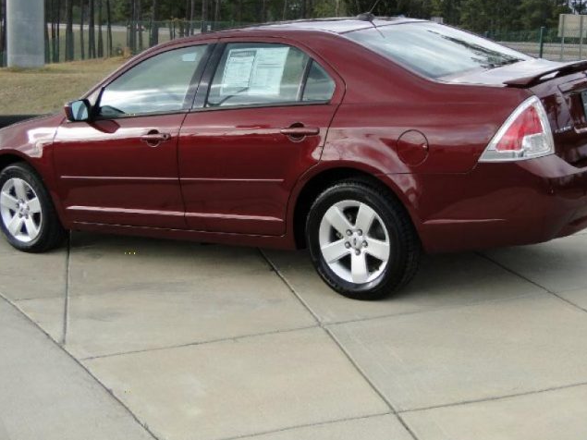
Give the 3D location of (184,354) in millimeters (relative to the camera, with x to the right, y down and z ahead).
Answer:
(-537, 663, 4630)

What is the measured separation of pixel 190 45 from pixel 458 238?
7.32ft

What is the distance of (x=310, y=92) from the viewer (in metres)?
5.41

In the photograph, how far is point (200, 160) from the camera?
5736 millimetres

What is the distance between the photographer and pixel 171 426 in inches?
151

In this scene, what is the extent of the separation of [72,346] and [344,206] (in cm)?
164

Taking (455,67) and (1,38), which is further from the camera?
(1,38)

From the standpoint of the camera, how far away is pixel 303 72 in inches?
215

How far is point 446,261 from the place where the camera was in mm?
6086

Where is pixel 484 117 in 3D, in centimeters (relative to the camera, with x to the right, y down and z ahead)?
(98, -52, 476)

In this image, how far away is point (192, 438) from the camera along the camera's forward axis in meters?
3.71

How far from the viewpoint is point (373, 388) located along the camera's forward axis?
4.14 metres

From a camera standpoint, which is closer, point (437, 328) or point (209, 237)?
point (437, 328)

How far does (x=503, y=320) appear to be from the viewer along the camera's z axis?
4.93m

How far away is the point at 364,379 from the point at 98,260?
289 centimetres

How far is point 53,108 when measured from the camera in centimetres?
1993

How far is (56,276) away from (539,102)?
328 cm

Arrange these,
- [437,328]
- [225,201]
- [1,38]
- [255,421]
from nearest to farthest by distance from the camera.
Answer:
[255,421]
[437,328]
[225,201]
[1,38]

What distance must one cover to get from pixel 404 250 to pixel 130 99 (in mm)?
2249

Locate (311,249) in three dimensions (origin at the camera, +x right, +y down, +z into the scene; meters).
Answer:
(0.11, 0.17, 5.42)

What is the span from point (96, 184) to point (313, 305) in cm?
186

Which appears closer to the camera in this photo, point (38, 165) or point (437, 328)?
point (437, 328)

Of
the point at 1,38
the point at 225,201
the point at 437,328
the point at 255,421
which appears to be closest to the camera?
the point at 255,421
